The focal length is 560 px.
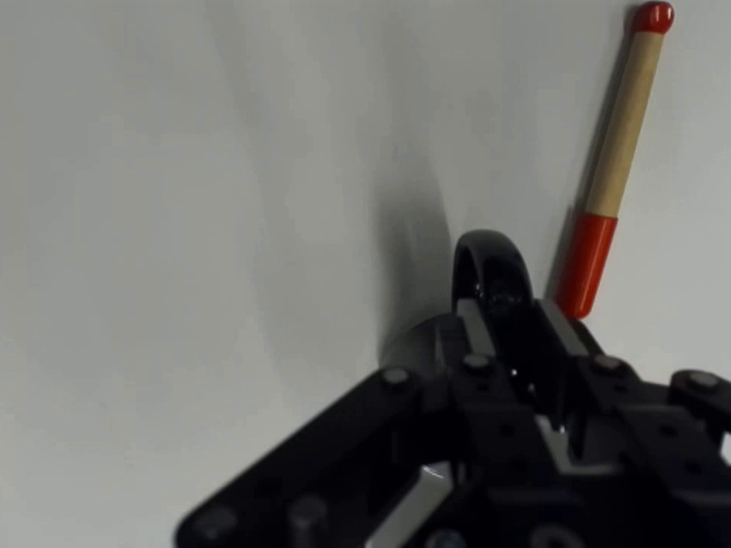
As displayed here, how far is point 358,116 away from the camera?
0.849 ft

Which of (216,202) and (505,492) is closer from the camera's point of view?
(505,492)

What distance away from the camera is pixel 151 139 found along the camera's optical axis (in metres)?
0.270

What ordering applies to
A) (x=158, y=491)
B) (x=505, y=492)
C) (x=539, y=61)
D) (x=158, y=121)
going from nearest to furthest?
(x=505, y=492) < (x=539, y=61) < (x=158, y=121) < (x=158, y=491)

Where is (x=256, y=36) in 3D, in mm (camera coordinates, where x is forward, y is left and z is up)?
(253, 48, 106)

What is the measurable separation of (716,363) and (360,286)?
186mm

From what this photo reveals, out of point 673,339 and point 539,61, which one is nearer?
point 539,61

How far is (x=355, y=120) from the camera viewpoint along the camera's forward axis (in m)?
0.259

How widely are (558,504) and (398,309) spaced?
20.6cm

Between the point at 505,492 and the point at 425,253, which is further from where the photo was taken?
the point at 425,253

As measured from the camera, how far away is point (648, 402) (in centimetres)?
10.9

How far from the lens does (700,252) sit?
261mm

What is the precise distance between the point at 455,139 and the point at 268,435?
0.610 ft

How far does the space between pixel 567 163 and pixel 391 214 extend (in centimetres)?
8.6

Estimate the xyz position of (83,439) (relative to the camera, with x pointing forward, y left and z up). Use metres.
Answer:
(0.319, 0.155, -0.091)

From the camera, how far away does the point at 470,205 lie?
10.41 inches

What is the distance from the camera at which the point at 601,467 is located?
0.320ft

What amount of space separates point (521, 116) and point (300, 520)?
0.215m

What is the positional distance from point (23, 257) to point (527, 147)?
0.252 metres

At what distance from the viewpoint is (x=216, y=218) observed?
0.278 meters

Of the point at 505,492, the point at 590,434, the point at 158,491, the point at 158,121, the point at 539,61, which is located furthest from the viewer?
the point at 158,491

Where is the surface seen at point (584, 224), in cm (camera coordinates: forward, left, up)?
(25.1, -10.1, 2.3)

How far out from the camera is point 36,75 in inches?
10.45
